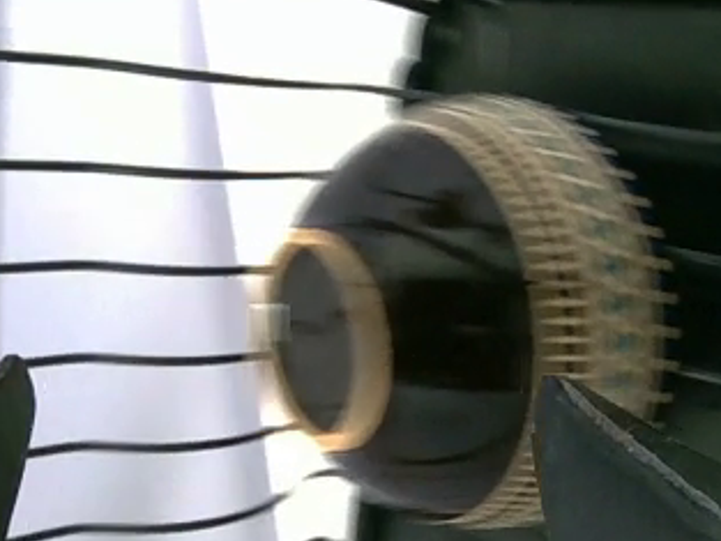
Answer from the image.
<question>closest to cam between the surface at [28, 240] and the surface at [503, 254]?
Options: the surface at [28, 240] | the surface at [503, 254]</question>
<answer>the surface at [503, 254]</answer>
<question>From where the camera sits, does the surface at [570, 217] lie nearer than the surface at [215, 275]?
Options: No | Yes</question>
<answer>Yes</answer>
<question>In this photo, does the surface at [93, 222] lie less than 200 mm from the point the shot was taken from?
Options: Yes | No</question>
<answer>No</answer>
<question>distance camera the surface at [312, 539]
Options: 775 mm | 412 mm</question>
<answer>412 mm</answer>
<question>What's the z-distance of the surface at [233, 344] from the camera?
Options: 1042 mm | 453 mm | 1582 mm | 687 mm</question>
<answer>453 mm</answer>
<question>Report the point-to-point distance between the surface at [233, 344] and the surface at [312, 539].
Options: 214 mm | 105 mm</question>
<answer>105 mm</answer>
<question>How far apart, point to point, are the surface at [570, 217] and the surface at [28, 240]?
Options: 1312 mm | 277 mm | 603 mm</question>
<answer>277 mm</answer>
